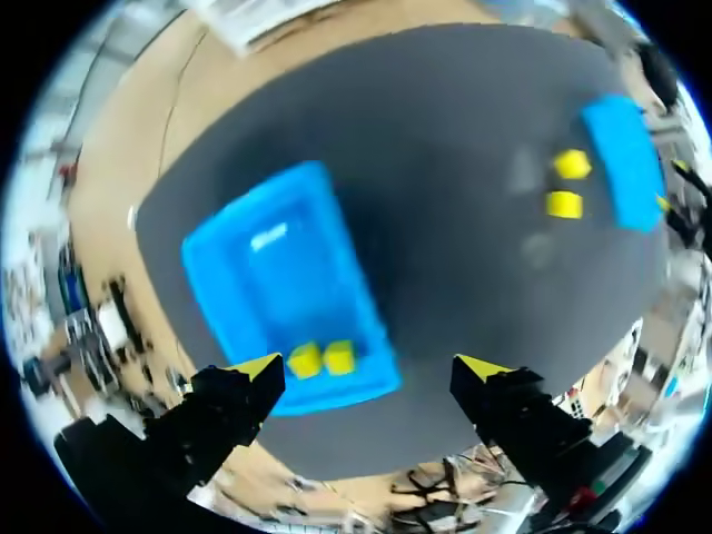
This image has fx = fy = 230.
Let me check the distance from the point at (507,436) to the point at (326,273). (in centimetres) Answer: Around 24.2 cm.
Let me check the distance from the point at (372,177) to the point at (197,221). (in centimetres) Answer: Around 24.5 cm.
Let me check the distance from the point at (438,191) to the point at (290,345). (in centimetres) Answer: Around 26.5 cm.
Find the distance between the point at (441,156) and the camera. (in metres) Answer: It's about 0.232 m away.
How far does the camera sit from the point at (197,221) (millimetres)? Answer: Looks like 260 mm.
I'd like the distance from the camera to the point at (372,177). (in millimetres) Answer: That's 242 mm.
